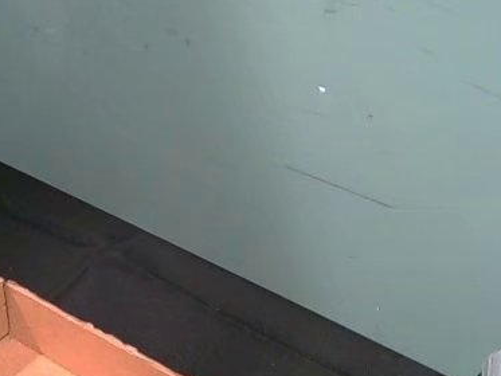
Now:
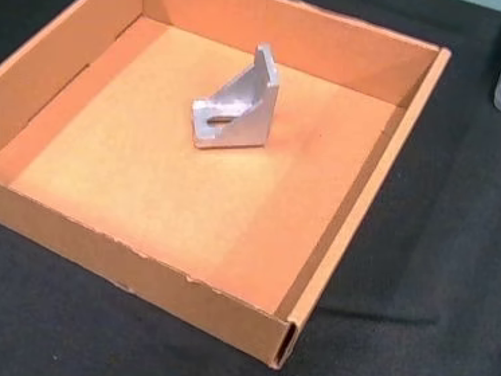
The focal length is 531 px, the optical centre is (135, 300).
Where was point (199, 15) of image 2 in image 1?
[72, 355]
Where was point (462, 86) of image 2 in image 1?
out of view
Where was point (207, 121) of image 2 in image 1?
out of view
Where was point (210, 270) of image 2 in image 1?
out of view
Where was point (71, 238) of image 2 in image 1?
out of view
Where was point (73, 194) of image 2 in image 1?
out of view
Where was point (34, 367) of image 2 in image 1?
out of view
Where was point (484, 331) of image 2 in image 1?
out of view
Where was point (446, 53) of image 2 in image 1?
out of view
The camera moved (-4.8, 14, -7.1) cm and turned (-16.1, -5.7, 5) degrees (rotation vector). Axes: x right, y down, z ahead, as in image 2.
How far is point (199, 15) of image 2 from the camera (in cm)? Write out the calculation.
Same point in image 1: (72, 355)
Lens distortion: small
Corrected for the turn = (72, 355) rotated by (16.1, 5.7, -5) degrees = (124, 208)
Disparity in y = 208 − 15 = 193 px
Pixels from centre = 208 − 300 = -92 px
Depth = (focal length × move down − pixels from centre × move ahead) ÷ disparity = (531 × 14 − (-92) × (-7.1)) ÷ 193 = (7434 − 653.2) ÷ 193 = 6780.8 ÷ 193 = 35.1 cm
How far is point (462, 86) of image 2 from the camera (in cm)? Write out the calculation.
Same point in image 1: out of view, so can't triangulate
Depth ≈ 32.8 cm
